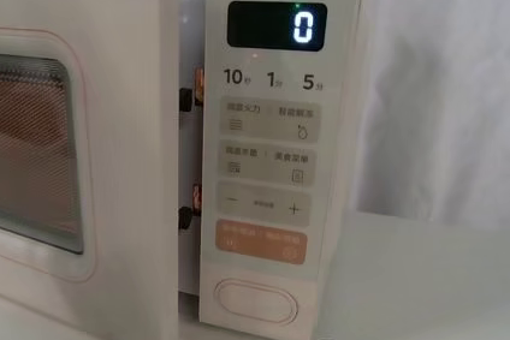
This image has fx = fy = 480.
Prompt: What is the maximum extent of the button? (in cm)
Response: That's around 6 cm.

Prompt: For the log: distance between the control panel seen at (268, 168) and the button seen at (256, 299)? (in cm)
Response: approx 10 cm

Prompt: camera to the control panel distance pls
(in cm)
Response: Around 28 cm.

